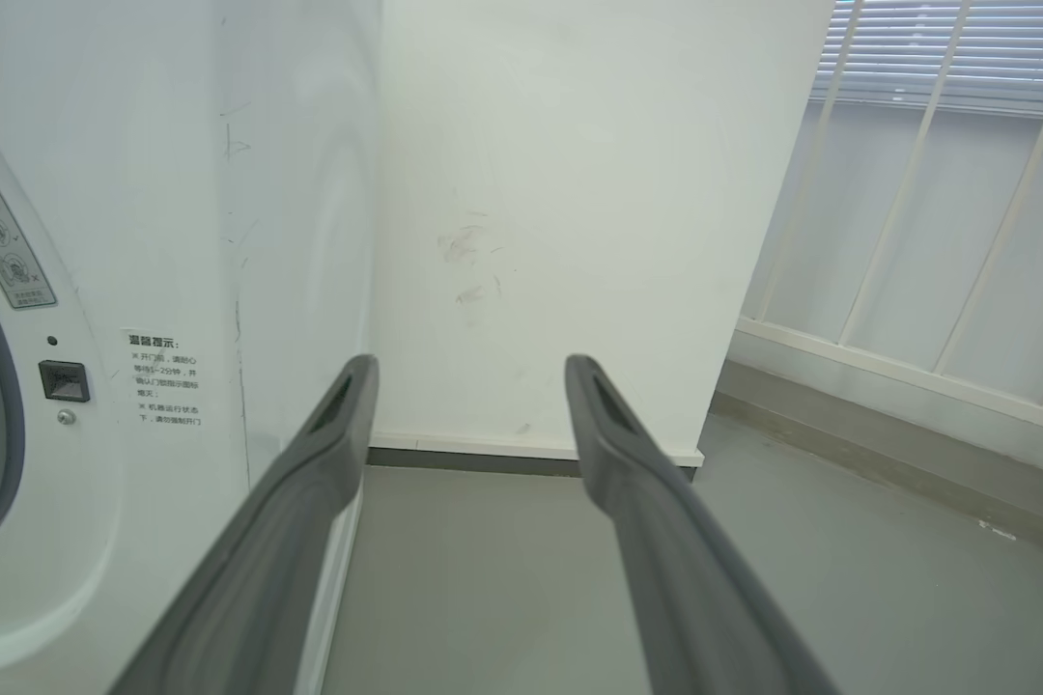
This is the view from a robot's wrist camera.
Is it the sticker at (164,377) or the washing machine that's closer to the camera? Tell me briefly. The washing machine sits closer.
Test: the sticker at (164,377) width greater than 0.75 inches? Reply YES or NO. YES
